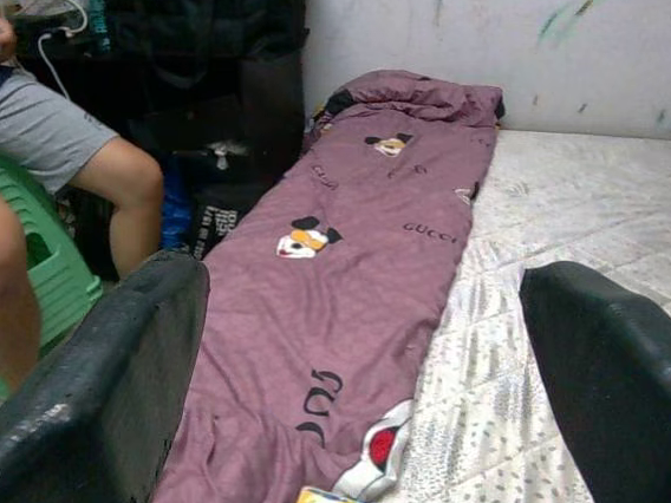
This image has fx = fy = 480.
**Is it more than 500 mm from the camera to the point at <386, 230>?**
yes

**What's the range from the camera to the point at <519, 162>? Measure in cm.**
110.9

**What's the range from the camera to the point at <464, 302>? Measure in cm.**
70.7

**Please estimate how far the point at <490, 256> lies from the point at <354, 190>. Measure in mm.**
318

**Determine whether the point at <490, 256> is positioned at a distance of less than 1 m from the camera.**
yes

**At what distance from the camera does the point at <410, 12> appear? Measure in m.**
1.266

